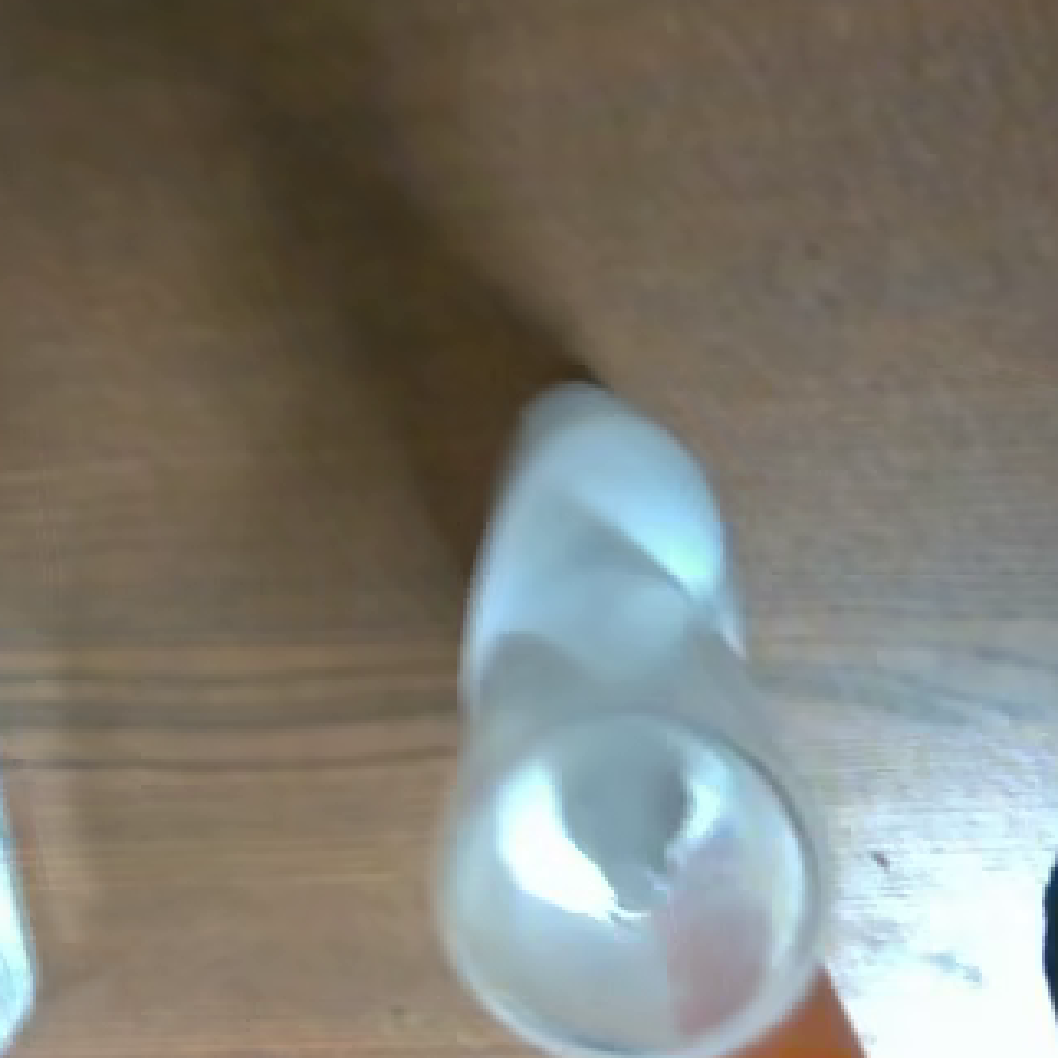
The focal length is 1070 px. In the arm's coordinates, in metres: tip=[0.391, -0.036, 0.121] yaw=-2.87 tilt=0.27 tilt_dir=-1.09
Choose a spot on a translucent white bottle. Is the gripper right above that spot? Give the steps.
Translucent white bottle: pixel (635, 869)
Where the gripper would land: (486, 598)
Gap right in the picture ≈ 0.017 m
Gap up in the picture ≈ 0.008 m (measured parallel to the ground, though from here the point appears below the landing spot)
Picture right, in the arm's axes = (cos(yaw), sin(yaw)) = (cos(-2.87), sin(-2.87)) = (-0.963, -0.268)
Picture up, in the arm's axes = (-sin(yaw), cos(yaw)) = (0.268, -0.963)
Move = gap right × picture right + gap up × picture up = 0.017 × (-0.963, -0.268) + 0.008 × (0.268, -0.963) = (-0.014, -0.012) m
New position = tip + move = (0.391, -0.036) + (-0.014, -0.012) = (0.377, -0.048) m
Length of the move = √((-0.014)² + (-0.012)²) = 0.018 m
Lined up (within 0.02 m)? 0.018 < 0.02, so yes
